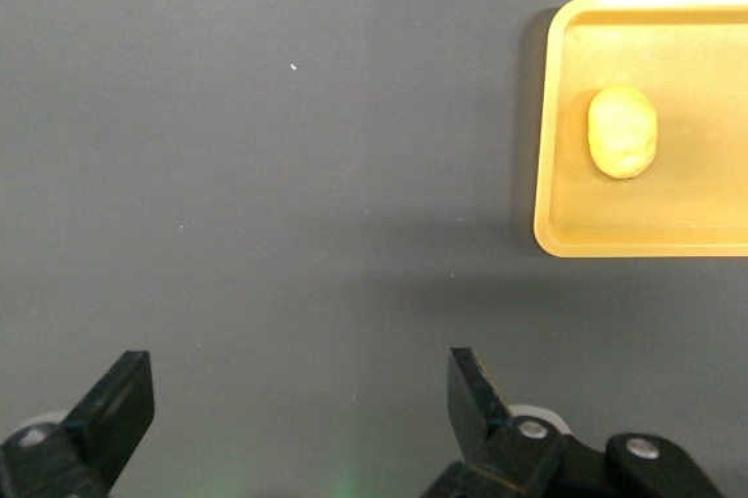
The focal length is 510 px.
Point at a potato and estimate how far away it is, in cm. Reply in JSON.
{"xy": [624, 131], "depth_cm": 48.2}
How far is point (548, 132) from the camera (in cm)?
51.3
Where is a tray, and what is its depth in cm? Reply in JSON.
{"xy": [548, 133], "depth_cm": 51.4}
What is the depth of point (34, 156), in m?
0.551
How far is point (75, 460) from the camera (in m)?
0.093
